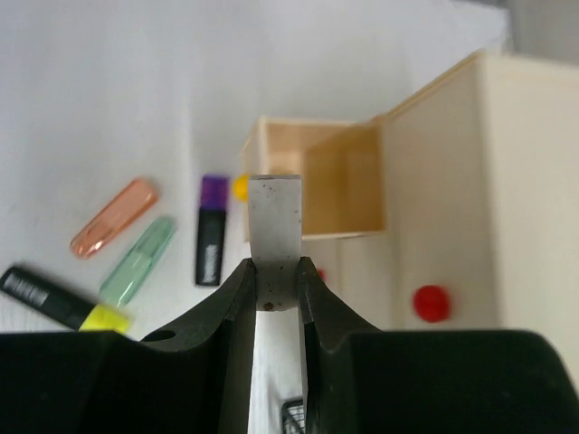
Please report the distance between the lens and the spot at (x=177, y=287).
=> 33.1cm
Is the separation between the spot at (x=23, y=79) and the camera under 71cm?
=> yes
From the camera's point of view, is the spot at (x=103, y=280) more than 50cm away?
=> no
